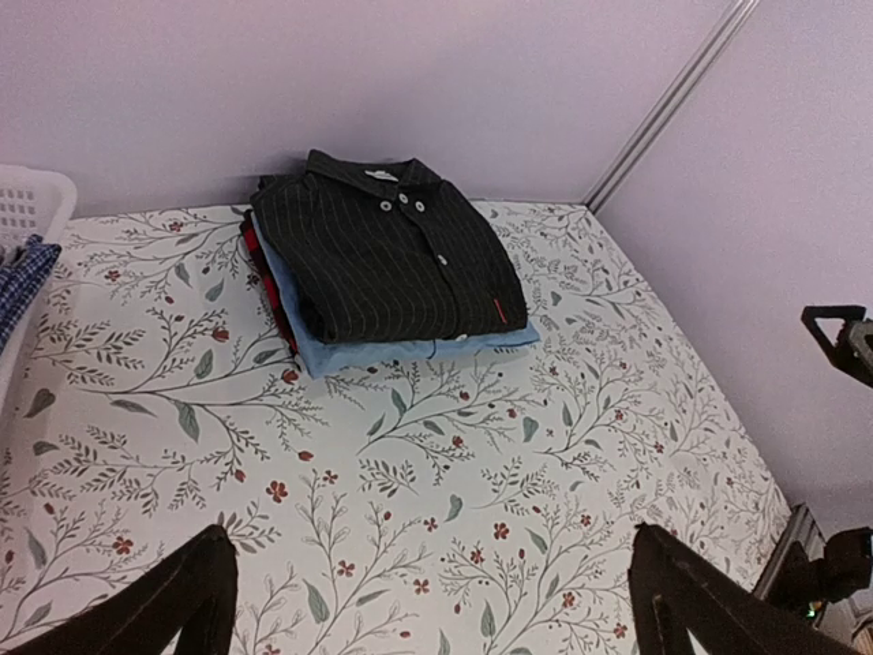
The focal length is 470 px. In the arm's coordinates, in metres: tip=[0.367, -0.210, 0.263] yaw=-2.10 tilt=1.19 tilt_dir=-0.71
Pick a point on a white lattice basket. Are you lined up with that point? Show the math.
White lattice basket: at (37, 198)
Where the gripper would land if lowered vertically: (282, 613)
Error right in the picture ≈ -0.282 m
Error up in the picture ≈ 0.237 m
Picture right, in the arm's axes = (cos(yaw), sin(yaw)) = (cos(-2.10), sin(-2.10)) = (-0.505, -0.863)
Picture up, in the arm's axes = (-sin(yaw), cos(yaw)) = (0.863, -0.505)
Move = error right × picture right + error up × picture up = -0.282 × (-0.505, -0.863) + 0.237 × (0.863, -0.505) = (0.347, 0.124) m
Target = tip + move = (0.367, -0.210) + (0.347, 0.124) = (0.714, -0.086) m
Length of the move = √(0.347² + 0.124²) = 0.368 m
Lined up (within 0.02 m)? 0.368 ≥ 0.02, so no
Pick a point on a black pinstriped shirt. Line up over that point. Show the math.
Black pinstriped shirt: at (396, 259)
Where the gripper would land if lowered vertically: (282, 613)
Error right in the picture ≈ 0.040 m
Error up in the picture ≈ 0.285 m
Picture right, in the arm's axes = (cos(yaw), sin(yaw)) = (cos(-2.10), sin(-2.10)) = (-0.505, -0.863)
Picture up, in the arm's axes = (-sin(yaw), cos(yaw)) = (0.863, -0.505)
Move = error right × picture right + error up × picture up = 0.040 × (-0.505, -0.863) + 0.285 × (0.863, -0.505) = (0.226, -0.178) m
Target = tip + move = (0.367, -0.210) + (0.226, -0.178) = (0.593, -0.388) m
Length of the move = √(0.226² + (-0.178)²) = 0.288 m
Already lined up (within 0.02 m)? 0.288 ≥ 0.02, so no
